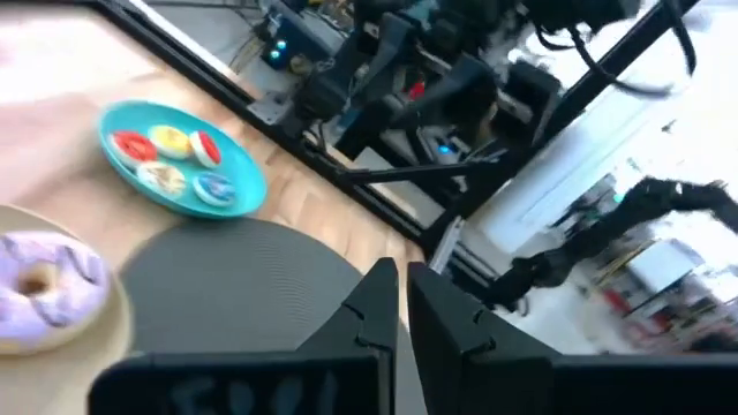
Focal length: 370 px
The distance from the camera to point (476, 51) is 283 mm.
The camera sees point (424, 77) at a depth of 303 mm.
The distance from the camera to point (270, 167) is 619 mm.
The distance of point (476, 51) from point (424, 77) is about 44 mm.
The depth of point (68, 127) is 385 mm.
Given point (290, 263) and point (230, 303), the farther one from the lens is point (290, 263).
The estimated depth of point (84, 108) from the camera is 422 mm.
